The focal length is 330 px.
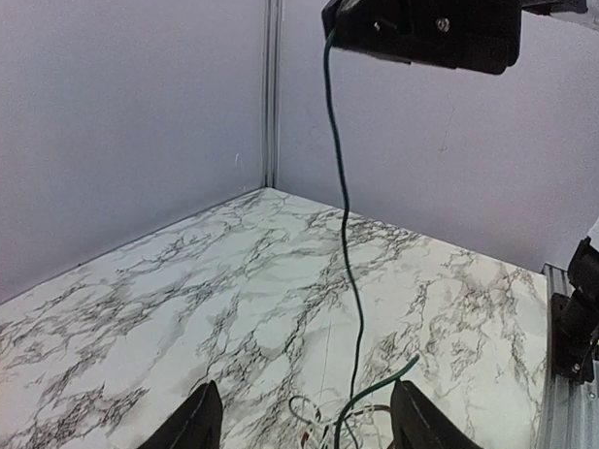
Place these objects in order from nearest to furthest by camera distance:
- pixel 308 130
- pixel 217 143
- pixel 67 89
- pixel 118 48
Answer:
pixel 67 89 < pixel 118 48 < pixel 217 143 < pixel 308 130

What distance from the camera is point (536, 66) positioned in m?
0.440

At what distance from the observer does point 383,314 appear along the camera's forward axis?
0.427 m

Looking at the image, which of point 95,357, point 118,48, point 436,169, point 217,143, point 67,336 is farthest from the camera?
point 217,143

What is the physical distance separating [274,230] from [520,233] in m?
0.509

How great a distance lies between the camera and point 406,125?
2.115 ft

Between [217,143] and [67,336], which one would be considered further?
[217,143]

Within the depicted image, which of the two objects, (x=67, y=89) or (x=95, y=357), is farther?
(x=67, y=89)

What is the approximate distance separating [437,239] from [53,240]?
774 mm

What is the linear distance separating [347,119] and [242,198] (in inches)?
12.27

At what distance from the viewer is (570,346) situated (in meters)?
0.333

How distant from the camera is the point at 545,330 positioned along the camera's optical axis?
375 millimetres

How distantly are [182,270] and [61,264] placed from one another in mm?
247

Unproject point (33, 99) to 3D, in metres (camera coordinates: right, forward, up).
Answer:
(-0.420, 0.374, 0.199)

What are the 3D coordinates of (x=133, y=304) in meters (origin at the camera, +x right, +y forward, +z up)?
(-0.240, 0.422, -0.115)

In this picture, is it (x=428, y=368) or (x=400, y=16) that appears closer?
(x=400, y=16)

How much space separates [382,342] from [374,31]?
0.358 metres

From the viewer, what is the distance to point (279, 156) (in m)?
0.883

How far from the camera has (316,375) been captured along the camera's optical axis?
1.095 feet

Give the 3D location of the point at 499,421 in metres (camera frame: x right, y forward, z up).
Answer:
(0.212, 0.259, -0.208)

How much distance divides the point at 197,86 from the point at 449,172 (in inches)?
21.95

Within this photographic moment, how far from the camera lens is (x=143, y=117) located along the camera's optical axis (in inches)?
21.91

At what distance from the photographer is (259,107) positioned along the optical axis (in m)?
0.807
